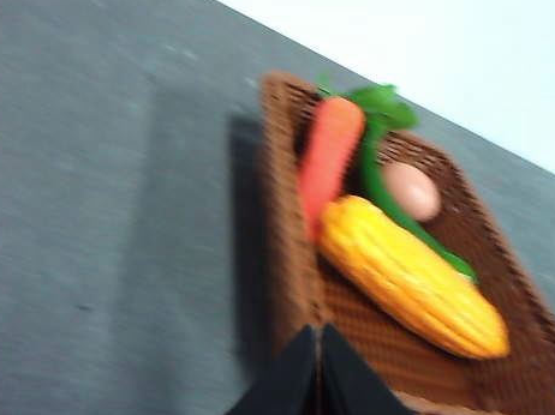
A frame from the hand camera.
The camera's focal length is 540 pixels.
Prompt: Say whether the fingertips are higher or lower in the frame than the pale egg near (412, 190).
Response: lower

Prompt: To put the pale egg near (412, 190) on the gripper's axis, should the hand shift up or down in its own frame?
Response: down

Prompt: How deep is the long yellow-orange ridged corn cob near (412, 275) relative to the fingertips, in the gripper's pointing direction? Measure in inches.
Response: 6.9

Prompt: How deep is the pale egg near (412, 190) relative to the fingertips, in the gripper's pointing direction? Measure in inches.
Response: 12.1

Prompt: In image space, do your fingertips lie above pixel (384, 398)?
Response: yes

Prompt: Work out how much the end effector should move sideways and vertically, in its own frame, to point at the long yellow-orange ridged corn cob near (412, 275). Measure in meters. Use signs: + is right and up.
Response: +0.053, -0.075

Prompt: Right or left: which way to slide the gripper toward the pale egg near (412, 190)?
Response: right

